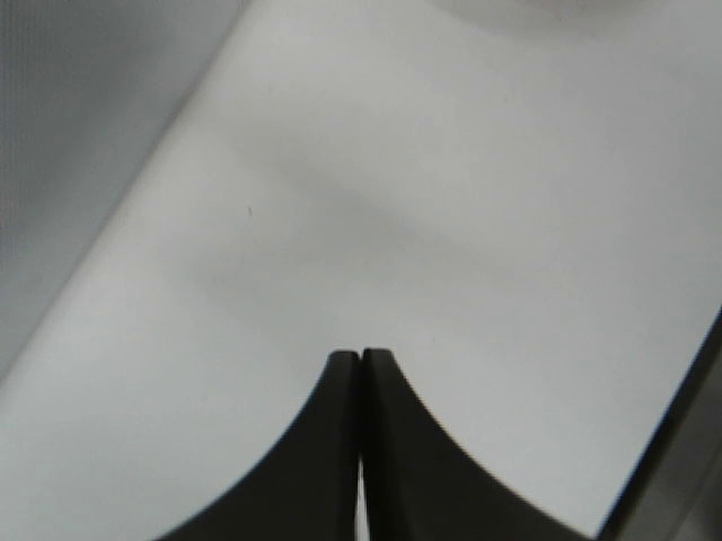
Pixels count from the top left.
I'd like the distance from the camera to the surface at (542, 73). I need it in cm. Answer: 33.0 cm
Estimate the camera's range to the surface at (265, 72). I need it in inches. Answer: 12.7 in
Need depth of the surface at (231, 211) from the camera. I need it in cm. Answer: 31.0 cm
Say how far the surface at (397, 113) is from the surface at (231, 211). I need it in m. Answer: 0.110 m
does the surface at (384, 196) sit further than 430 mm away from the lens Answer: No
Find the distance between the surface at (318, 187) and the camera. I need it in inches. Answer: 12.4 in
